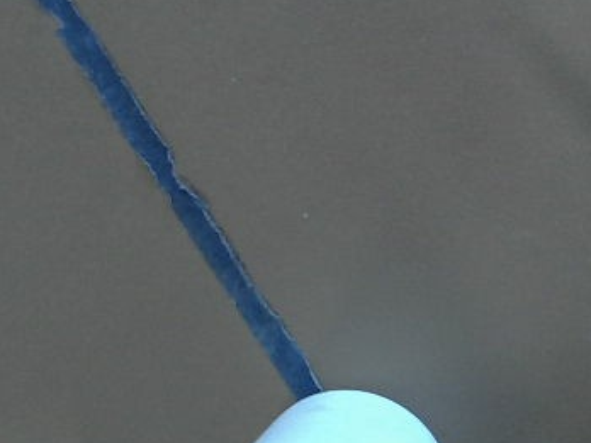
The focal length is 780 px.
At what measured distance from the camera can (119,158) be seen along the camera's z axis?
9.25 inches

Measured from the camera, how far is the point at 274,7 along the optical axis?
0.732 ft

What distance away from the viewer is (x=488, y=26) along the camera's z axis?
216mm

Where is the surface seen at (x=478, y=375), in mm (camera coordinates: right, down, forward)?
(52, 44, 228)

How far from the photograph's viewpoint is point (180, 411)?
243 millimetres

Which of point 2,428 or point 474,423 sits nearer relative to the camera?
point 474,423

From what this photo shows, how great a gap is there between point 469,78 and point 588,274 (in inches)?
2.47

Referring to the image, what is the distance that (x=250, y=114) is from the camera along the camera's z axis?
8.97 inches

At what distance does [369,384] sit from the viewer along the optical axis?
23.3 centimetres

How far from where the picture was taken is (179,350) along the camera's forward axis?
24.0cm

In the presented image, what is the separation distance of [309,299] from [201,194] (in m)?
0.045

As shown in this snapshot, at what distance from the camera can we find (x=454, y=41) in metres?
0.218

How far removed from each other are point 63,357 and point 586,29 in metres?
0.180

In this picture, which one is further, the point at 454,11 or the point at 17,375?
the point at 17,375

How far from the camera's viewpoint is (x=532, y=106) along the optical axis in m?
0.217

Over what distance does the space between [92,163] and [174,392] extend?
75mm

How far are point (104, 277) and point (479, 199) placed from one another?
0.375 feet

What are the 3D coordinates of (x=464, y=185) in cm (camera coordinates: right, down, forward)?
(4.7, -1.0, 22.2)

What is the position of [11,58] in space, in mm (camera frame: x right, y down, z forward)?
(-87, -50, 236)
